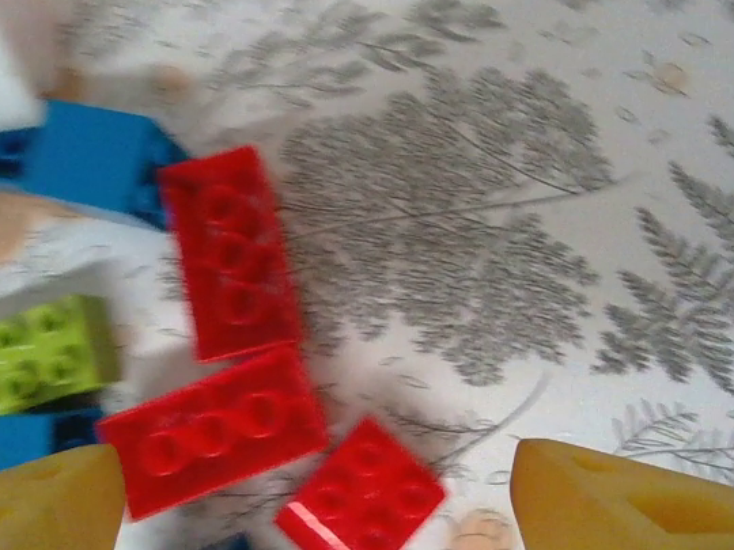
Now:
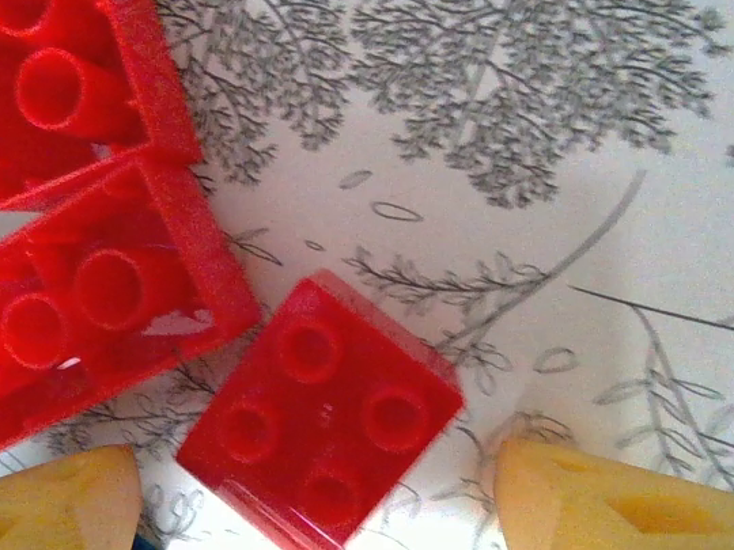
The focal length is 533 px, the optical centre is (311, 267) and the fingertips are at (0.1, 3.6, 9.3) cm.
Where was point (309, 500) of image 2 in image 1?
[361, 545]
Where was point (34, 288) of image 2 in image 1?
[214, 410]
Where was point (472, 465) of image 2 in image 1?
[450, 539]
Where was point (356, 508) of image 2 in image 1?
out of view
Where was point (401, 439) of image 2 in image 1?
[414, 512]
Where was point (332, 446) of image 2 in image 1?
[376, 513]
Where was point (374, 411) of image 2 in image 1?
[400, 495]
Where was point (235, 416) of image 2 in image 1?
[323, 493]
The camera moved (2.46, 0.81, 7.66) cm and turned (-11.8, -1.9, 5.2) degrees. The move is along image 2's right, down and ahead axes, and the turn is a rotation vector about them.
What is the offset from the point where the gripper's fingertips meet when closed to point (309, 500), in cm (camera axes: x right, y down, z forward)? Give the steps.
Same point in image 1: (361, 545)
Lens distortion: small
Without the rotation = (361, 545) rotated by (11.8, 1.9, -5.2) degrees = (393, 412)
Parallax in y = 412 − 500 = -88 px
Pixels from centre = 412 − 267 = 145 px
Depth = (focal length × move down − pixels from centre × move ahead) / parallax = (533 × 0.81 − 145 × 7.66) / (-88) = (431.73 − 1110.7) / (-88) = -678.97 / (-88) = 7.7 cm
Right of the camera = (x − centre x) × depth / focal length = (309 − 311) × 7.7 / 533 = 0.0 cm
Down from the camera = (y − centre y) × depth / focal length = (500 − 267) × 7.7 / 533 = 3.4 cm
From the fingertips = (right, down, depth) − fingertips = (0.0, 3.4, 7.7) − (0.1, 3.6, 9.3) = (-0.1, -0.2, -1.6) cm
Between the fingers? yes
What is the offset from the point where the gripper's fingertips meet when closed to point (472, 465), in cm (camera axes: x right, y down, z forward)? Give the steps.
Same point in image 1: (450, 539)
Lens distortion: small
Without the rotation = (450, 539) rotated by (11.8, 1.9, -5.2) degrees = (476, 401)
Parallax in y = 401 − 465 = -64 px
Pixels from centre = 401 − 267 = 134 px
Depth = (focal length × move down − pixels from centre × move ahead) / parallax = (533 × 0.81 − 134 × 7.66) / (-64) = (431.73 − 1026.44) / (-64) = -594.71 / (-64) = 9.3 cm
Right of the camera = (x − centre x) × depth / focal length = (472 − 311) × 9.3 / 533 = 2.8 cm
Down from the camera = (y − centre y) × depth / focal length = (465 − 267) × 9.3 / 533 = 3.5 cm
From the fingertips = (right, down, depth) − fingertips = (2.8, 3.5, 9.3) − (0.1, 3.6, 9.3) = (2.7, -0.1, 0.0) cm
Between the fingers? maybe
